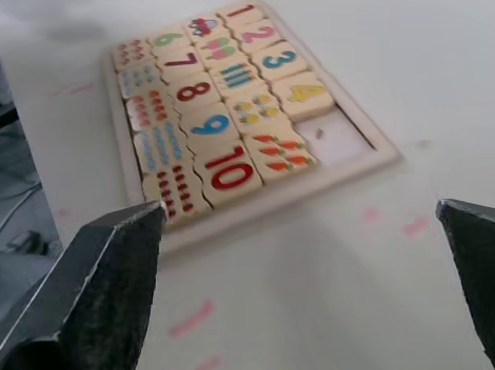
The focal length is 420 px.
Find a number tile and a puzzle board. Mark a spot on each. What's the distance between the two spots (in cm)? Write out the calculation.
Number tile: pixel (305, 98), depth ≈ 23.4 cm
Puzzle board: pixel (235, 126), depth ≈ 23.0 cm
Offset in the image plane ≈ 4.3 cm
Depth offset = 23.4 − 23.0 = 0.4 cm
Straight-line distance = √(offset in the image plane² + depth offset²) = √(4.3² + 0.4²) = 4.3 cm
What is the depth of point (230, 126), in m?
0.229
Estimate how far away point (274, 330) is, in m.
0.158
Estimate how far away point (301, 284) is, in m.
0.169
